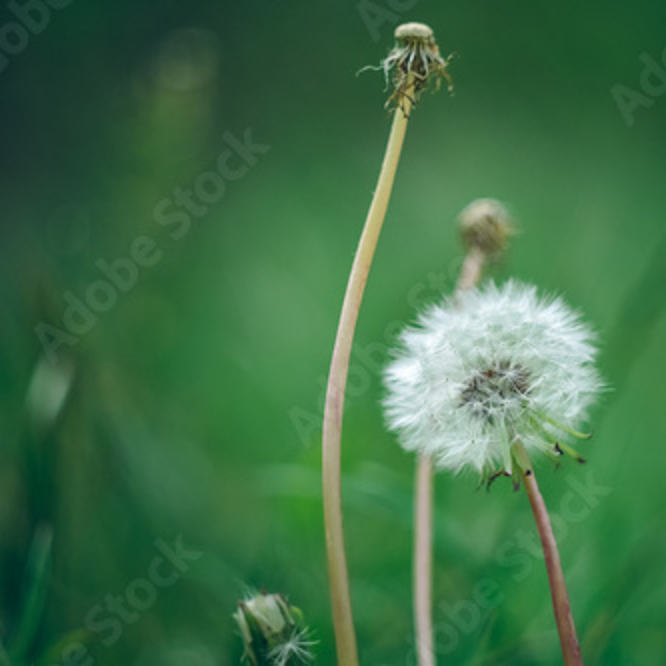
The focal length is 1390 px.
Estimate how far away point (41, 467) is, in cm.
35.5
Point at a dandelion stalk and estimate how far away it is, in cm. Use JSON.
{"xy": [407, 91], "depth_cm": 26.8}
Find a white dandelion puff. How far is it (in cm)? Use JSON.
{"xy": [491, 379], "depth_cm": 29.0}
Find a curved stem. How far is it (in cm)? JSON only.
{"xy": [551, 565], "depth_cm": 26.0}
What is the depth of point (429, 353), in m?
0.30
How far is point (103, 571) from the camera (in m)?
0.41
